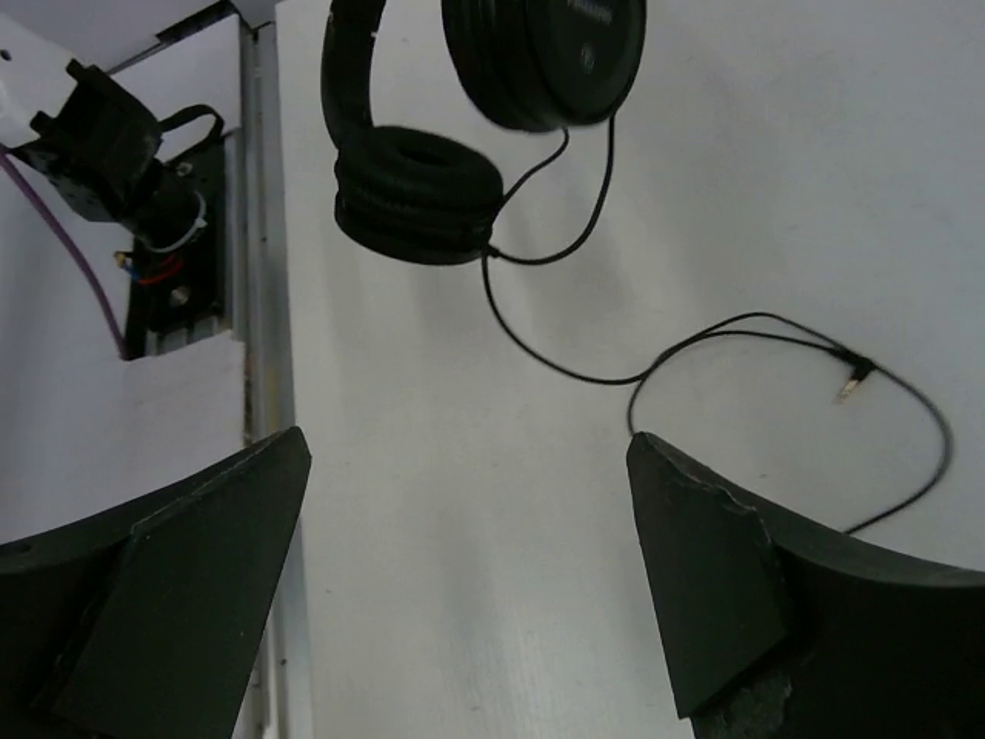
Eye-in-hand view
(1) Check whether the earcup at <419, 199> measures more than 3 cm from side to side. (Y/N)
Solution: Y
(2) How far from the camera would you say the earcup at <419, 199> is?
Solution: 22.3 cm
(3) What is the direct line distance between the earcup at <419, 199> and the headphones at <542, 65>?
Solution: 6.8 cm
